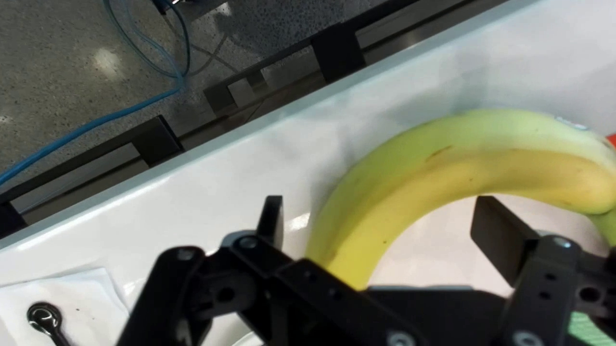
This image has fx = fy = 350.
1. Find a banana. Give the pixel, then the depth in mm.
448,163, 149 mm
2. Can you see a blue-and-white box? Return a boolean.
False
